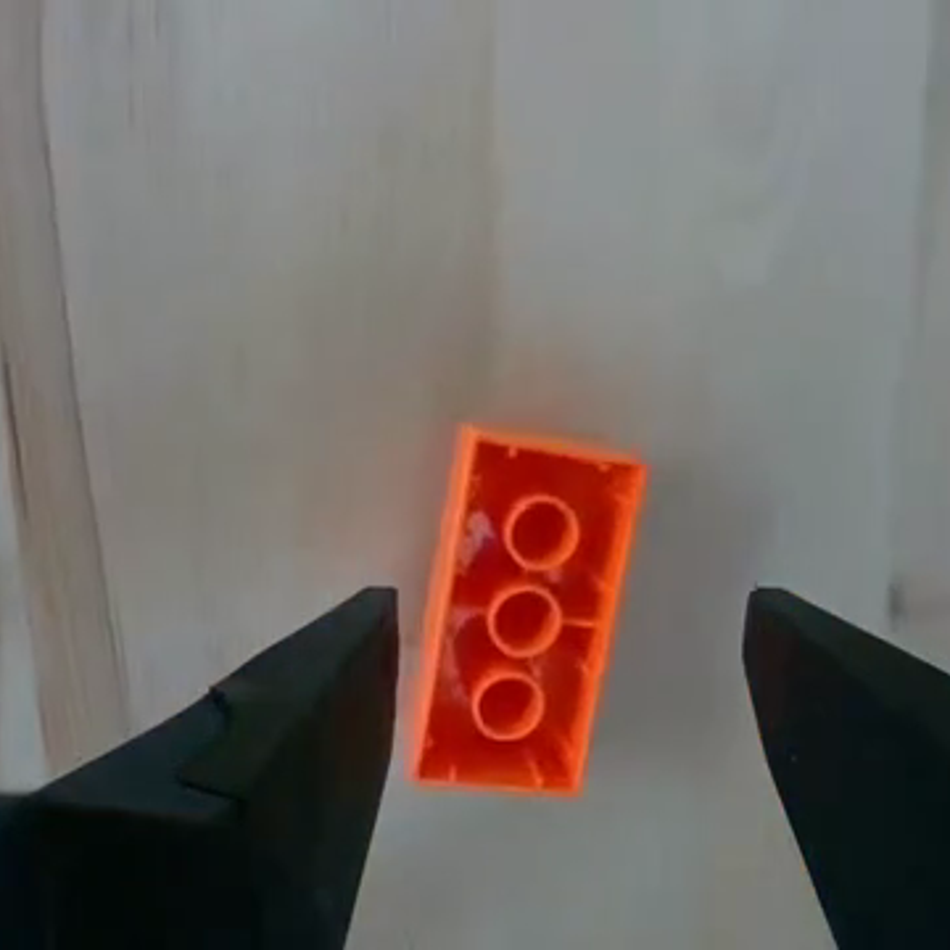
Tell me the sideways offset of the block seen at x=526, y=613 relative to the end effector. left by 0.7 centimetres
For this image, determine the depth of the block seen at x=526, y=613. 15.3 centimetres
